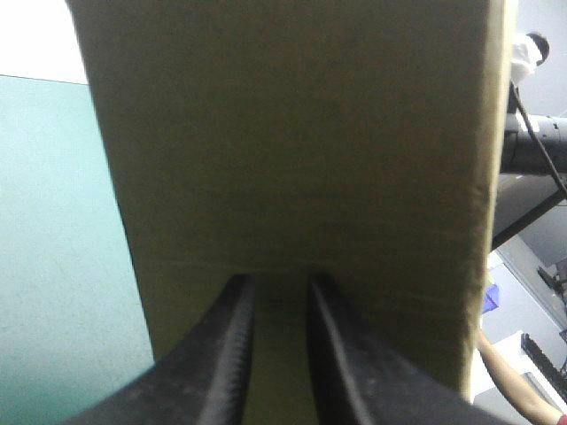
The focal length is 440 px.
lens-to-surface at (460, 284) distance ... 104 mm
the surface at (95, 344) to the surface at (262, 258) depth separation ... 296 mm
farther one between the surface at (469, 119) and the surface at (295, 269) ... The surface at (295, 269)
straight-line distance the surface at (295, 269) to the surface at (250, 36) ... 58 mm
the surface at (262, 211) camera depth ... 110 mm
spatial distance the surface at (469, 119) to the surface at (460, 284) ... 39 mm
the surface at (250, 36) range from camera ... 99 mm
